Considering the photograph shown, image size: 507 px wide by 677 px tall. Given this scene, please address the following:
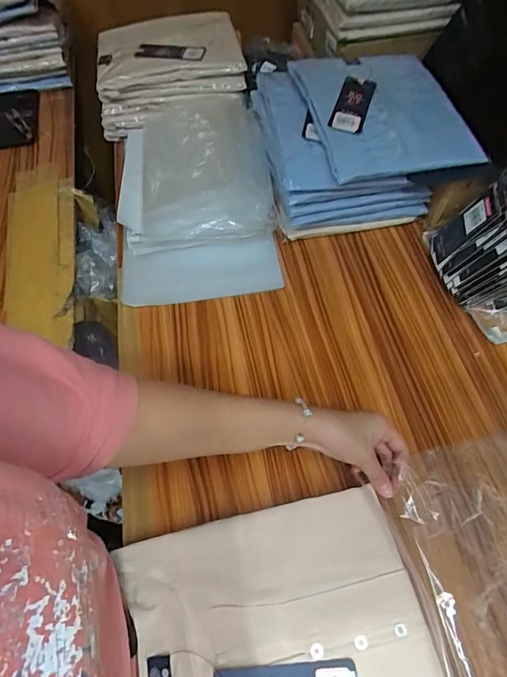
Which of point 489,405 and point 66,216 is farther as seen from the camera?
point 66,216

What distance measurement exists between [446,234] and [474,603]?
0.453m

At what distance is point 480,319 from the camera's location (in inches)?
22.71

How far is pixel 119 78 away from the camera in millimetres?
729

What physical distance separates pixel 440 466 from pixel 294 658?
0.227 metres

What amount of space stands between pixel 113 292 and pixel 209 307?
0.558 ft

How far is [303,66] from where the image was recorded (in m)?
0.672

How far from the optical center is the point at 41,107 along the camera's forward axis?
0.940 metres

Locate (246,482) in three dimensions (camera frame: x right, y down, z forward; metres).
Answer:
(-0.008, 0.160, 0.481)

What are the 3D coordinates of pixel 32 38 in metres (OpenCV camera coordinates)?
(-0.423, -0.576, 0.828)

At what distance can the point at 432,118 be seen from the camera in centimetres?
60.0

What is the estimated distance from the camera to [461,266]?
577 millimetres

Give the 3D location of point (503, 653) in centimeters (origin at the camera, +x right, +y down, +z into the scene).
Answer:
(21.6, 27.1, 37.2)

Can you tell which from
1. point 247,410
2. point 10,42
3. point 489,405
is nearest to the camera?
point 247,410

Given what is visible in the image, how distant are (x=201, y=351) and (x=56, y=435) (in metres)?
0.308

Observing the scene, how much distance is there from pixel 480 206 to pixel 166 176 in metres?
0.464

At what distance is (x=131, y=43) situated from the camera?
0.783 m

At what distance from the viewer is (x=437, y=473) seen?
446mm

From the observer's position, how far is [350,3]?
655 millimetres

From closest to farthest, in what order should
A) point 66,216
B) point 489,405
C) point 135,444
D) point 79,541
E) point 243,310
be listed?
point 79,541
point 135,444
point 489,405
point 243,310
point 66,216

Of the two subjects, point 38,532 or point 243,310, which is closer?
point 38,532

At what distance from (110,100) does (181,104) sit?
12.4 centimetres

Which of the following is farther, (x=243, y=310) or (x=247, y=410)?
(x=243, y=310)
